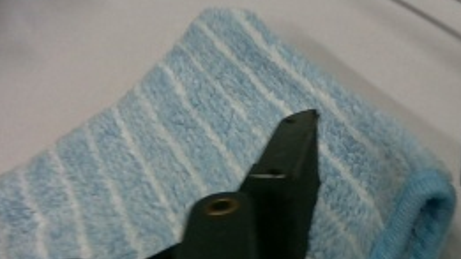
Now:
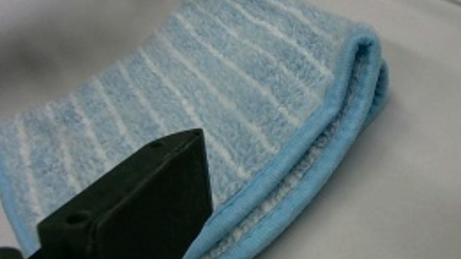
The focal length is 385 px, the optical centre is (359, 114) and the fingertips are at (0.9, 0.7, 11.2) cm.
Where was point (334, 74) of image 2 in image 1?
[384, 221]
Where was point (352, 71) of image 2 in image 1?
[412, 230]
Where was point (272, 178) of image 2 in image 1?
out of view
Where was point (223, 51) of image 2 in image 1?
[226, 140]
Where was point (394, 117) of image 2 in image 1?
out of view
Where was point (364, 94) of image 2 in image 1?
[425, 258]
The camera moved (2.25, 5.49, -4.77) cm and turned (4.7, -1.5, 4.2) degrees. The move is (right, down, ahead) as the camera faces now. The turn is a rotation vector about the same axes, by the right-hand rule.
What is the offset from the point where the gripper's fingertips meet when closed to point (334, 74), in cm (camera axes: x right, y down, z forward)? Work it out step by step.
Same point in image 1: (384, 221)
Lens distortion: small
Without the rotation = (384, 221) rotated by (-4.7, 1.5, -4.2) degrees = (404, 254)
Parallax in y = 254 - 74 = 180 px
Pixels from centre = 254 - 114 = 140 px
Depth = (focal length * move down - pixels from centre * move ahead) / parallax = (385 * 5.49 - 140 * (-4.77)) / 180 = (2113.65 - (-667.8)) / 180 = 2781.45 / 180 = 15.5 cm
Right of the camera = (x - centre x) * depth / focal length = (334 - 359) * 15.5 / 385 = -1.0 cm
Down from the camera = (y - centre y) * depth / focal length = (74 - 114) * 15.5 / 385 = -1.6 cm
From the fingertips = (right, down, depth) - fingertips = (-1.0, -1.6, 15.5) - (0.9, 0.7, 11.2) = (-1.9, -2.3, 4.3) cm
Would the fingertips close on that exact spot? no
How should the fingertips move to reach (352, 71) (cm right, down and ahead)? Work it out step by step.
Same point in image 1: (412, 230)
Lens distortion: small
Without the rotation = (412, 230) rotated by (-4.7, 1.5, -4.2) degrees = (434, 261)
Parallax in y = 261 - 71 = 190 px
Pixels from centre = 261 - 114 = 147 px
Depth = (focal length * move down - pixels from centre * move ahead) / parallax = (385 * 5.49 - 147 * (-4.77)) / 190 = (2113.65 - (-701.19)) / 190 = 2814.84 / 190 = 14.8 cm
Right of the camera = (x - centre x) * depth / focal length = (352 - 359) * 14.8 / 385 = -0.3 cm
Down from the camera = (y - centre y) * depth / focal length = (71 - 114) * 14.8 / 385 = -1.7 cm
From the fingertips = (right, down, depth) - fingertips = (-0.3, -1.7, 14.8) - (0.9, 0.7, 11.2) = (-1.2, -2.4, 3.6) cm
Would the fingertips close on that exact spot? no
